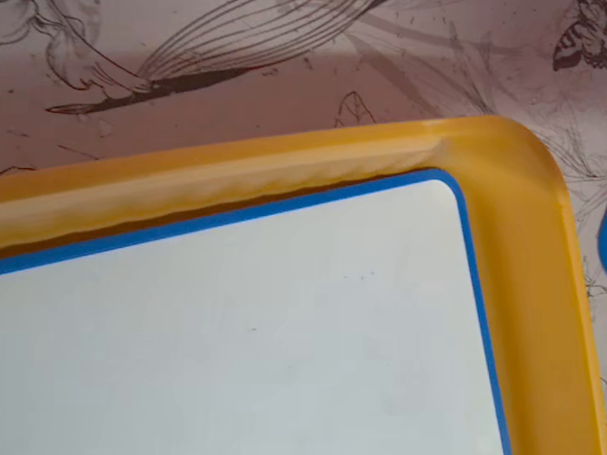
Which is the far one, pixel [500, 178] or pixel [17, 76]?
Pixel [500, 178]

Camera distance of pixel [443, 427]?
12.3 inches

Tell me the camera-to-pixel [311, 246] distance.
11.0 inches

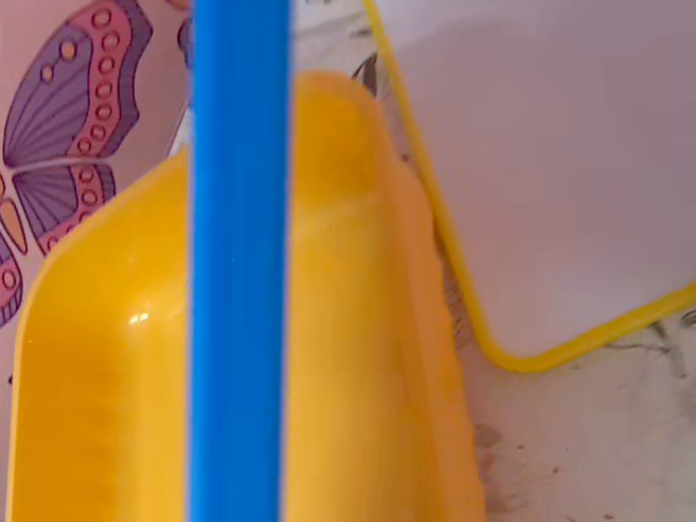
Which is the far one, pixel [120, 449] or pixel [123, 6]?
Pixel [123, 6]

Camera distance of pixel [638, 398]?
10.6 inches

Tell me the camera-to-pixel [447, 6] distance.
14.7 inches

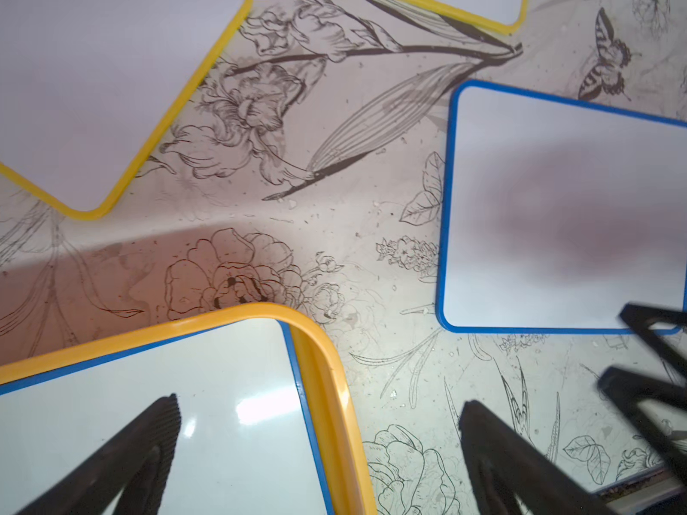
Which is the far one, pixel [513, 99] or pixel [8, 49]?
Pixel [513, 99]

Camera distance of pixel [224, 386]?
8.2 inches

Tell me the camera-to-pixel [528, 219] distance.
11.5 inches

